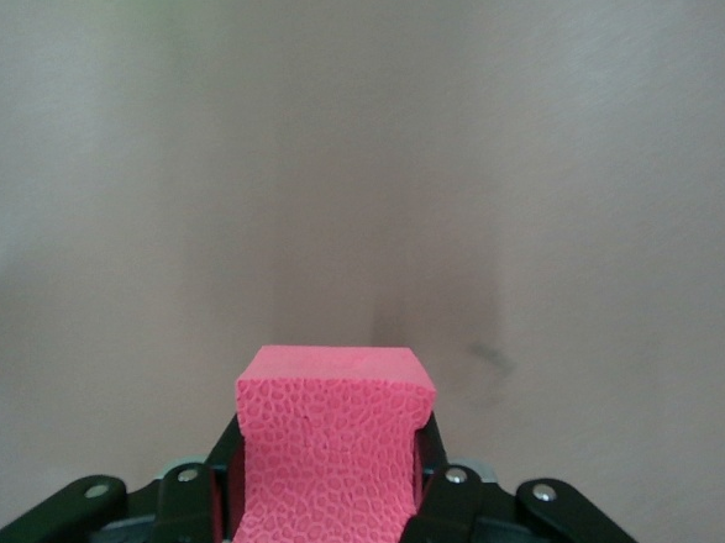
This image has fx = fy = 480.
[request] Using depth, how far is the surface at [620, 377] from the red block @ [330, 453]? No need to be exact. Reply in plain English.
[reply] I'd say 5 inches.
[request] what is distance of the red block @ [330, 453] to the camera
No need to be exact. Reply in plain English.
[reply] 5 inches, roughly.
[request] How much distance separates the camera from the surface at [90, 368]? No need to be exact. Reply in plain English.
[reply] Roughly 10 inches.
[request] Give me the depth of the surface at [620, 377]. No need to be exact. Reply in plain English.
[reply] Estimated at 8 inches.
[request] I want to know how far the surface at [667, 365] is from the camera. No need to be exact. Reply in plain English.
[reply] I'd estimate 7 inches.
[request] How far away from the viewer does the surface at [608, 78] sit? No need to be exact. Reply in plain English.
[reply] Roughly 8 inches.
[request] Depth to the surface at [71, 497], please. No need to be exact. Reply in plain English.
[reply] Roughly 4 inches from the viewpoint.
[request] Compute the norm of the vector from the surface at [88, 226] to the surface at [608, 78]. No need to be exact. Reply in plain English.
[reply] ~10 inches
